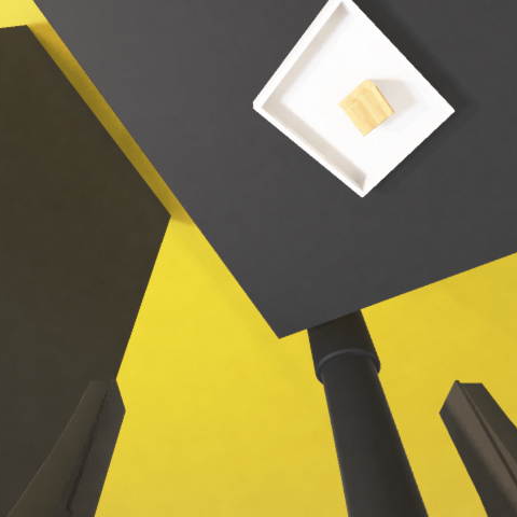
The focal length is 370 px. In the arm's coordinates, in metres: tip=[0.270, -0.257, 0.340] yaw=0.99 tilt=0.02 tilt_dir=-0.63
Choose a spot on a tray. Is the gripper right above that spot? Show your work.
Tray: at (335, 78)
Going straight down, the gripper lands at: (255, 119)
Gap right in the image ≈ 0.067 m
Gap up in the image ≈ 0.034 m
Image right, in the arm's axes = (cos(yaw), sin(yaw)) = (cos(0.99), sin(0.99)) = (0.549, 0.836)
Image up, in the arm's axes = (-sin(yaw), cos(yaw)) = (-0.836, 0.549)
Move = gap right * image right + gap up * image up = 0.067 * (0.549, 0.836) + 0.034 * (-0.836, 0.549) = (0.008, 0.075) m
Target = tip + move = (0.270, -0.257) + (0.008, 0.075) = (0.278, -0.182) m
Distance to move = sqrt(0.008^2 + 0.075^2) = 0.075 m
Lined up (within 0.02 m)? 0.075 >= 0.02, so no
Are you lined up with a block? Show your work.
Block: at (366, 107)
Going straight down, the gripper lands at: (255, 119)
Gap right in the image ≈ 0.089 m
Gap up in the image ≈ 0.018 m
Image right, in the arm's axes = (cos(yaw), sin(yaw)) = (cos(0.99), sin(0.99)) = (0.549, 0.836)
Image up, in the arm's axes = (-sin(yaw), cos(yaw)) = (-0.836, 0.549)
Move = gap right * image right + gap up * image up = 0.089 * (0.549, 0.836) + 0.018 * (-0.836, 0.549) = (0.034, 0.084) m
Target = tip + move = (0.270, -0.257) + (0.034, 0.084) = (0.304, -0.173) m
Distance to move = sqrt(0.034^2 + 0.084^2) = 0.091 m
Lined up (within 0.02 m)? 0.091 >= 0.02, so no
